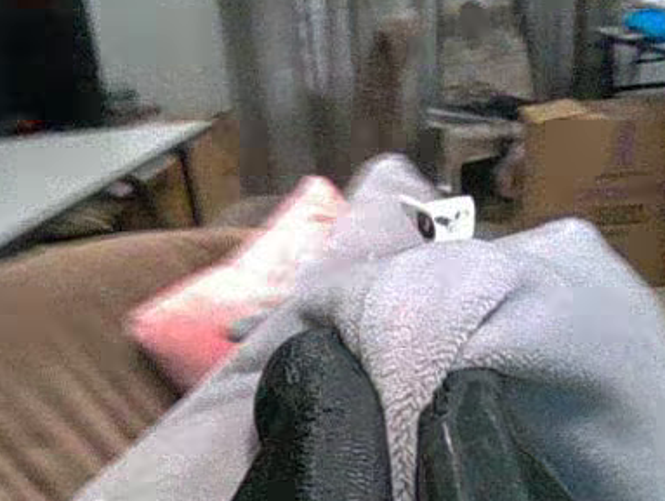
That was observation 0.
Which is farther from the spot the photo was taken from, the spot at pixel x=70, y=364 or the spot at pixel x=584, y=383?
The spot at pixel x=70, y=364.
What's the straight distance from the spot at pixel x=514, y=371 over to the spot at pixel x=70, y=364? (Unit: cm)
61.1 centimeters.
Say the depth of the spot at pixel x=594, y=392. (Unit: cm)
9.6 centimeters.
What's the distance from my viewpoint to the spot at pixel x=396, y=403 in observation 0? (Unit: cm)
8.0 centimeters.
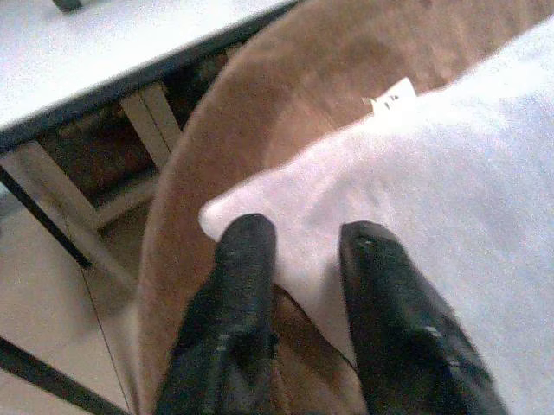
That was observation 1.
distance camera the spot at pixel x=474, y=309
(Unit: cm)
10.3 centimeters.
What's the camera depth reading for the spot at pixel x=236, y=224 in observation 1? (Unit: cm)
10.2 centimeters.
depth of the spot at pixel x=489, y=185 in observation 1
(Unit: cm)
11.6 centimeters.
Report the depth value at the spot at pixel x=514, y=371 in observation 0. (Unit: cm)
9.2 centimeters.
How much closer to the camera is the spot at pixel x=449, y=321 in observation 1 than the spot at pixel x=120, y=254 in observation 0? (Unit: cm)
72.0 centimeters.
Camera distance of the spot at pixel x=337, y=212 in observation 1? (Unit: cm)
13.2 centimeters.
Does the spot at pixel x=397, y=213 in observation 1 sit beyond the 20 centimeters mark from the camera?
Nope.
